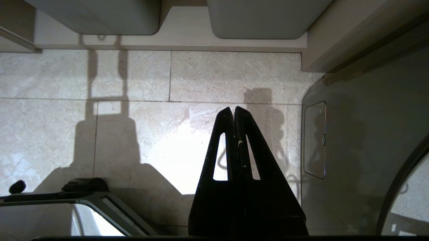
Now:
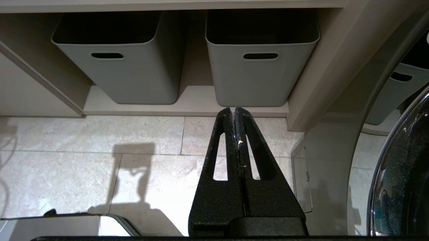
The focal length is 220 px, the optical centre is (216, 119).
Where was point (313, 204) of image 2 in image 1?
[326, 171]
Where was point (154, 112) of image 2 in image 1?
[130, 46]
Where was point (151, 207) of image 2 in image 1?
[140, 161]
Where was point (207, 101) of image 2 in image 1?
[199, 30]
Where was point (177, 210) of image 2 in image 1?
[171, 165]
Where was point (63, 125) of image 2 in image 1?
[14, 63]
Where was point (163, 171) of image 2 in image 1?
[149, 121]
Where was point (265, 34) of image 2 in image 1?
out of view
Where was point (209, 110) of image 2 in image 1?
[203, 44]
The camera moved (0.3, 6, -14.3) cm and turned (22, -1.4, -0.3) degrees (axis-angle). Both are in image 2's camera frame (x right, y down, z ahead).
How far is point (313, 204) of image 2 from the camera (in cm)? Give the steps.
Match in image 1: (326, 171)
Lens distortion: small
Corrected for the turn = (326, 171) rotated by (-22, 1.4, 0.3) degrees = (355, 277)
Parallax in y = 277 - 204 = 73 px
Pixels from centre = 277 - 119 = 158 px
Depth = (focal length · move down - pixels from centre · move ahead) / parallax = (220 · 6 - 158 · (-14.3)) / 73 = (1320 - (-2259.4)) / 73 = 3579.4 / 73 = 49.0 cm
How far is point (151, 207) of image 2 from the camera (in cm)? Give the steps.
Match in image 1: (140, 161)
Lens distortion: small
Corrected for the turn = (140, 161) rotated by (-22, 1.4, 0.3) degrees = (133, 259)
Parallax in y = 259 - 207 = 52 px
Pixels from centre = 259 - 119 = 140 px
Depth = (focal length · move down - pixels from centre · move ahead) / parallax = (220 · 6 - 140 · (-14.3)) / 52 = (1320 - (-2002)) / 52 = 3322 / 52 = 63.9 cm
